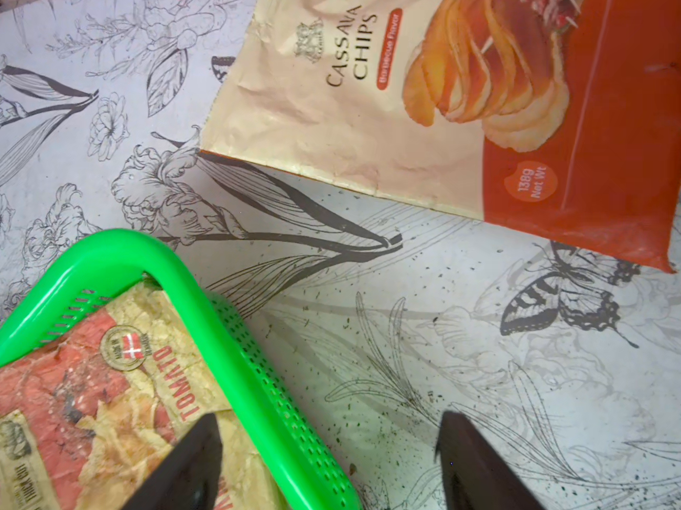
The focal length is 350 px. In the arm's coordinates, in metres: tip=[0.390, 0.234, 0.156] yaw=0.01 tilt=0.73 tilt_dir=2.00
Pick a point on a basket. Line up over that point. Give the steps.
Basket: at (105, 263)
Spot straight below the gripper: (409, 362)
Error right in the image ≈ -0.159 m
Error up in the image ≈ 0.055 m
Image right, in the arm's axes = (cos(yaw), sin(yaw)) = (cos(0.01), sin(0.01)) = (1.000, 0.010)
Image up, in the arm's axes = (-sin(yaw), cos(yaw)) = (-0.010, 1.000)
Move = error right × image right + error up × image up = -0.159 × (1.000, 0.010) + 0.055 × (-0.010, 1.000) = (-0.160, 0.053) m
Goal = tip + move = (0.390, 0.234) + (-0.160, 0.053) = (0.230, 0.287) m
Distance to move = √((-0.160)² + 0.053²) = 0.169 m
Already lined up (within 0.02 m)? 0.169 ≥ 0.02, so no
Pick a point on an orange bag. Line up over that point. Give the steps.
Orange bag: at (472, 71)
Spot straight below the gripper: (409, 362)
Error right in the image ≈ 0.047 m
Error up in the image ≈ 0.169 m
Image right, in the arm's axes = (cos(yaw), sin(yaw)) = (cos(0.01), sin(0.01)) = (1.000, 0.010)
Image up, in the arm's axes = (-sin(yaw), cos(yaw)) = (-0.010, 1.000)
Move = error right × image right + error up × image up = 0.047 × (1.000, 0.010) + 0.169 × (-0.010, 1.000) = (0.045, 0.169) m
Goal = tip + move = (0.390, 0.234) + (0.045, 0.169) = (0.435, 0.403) m
Distance to move = √(0.045² + 0.169²) = 0.175 m
Already lined up (within 0.02 m)? 0.175 ≥ 0.02, so no
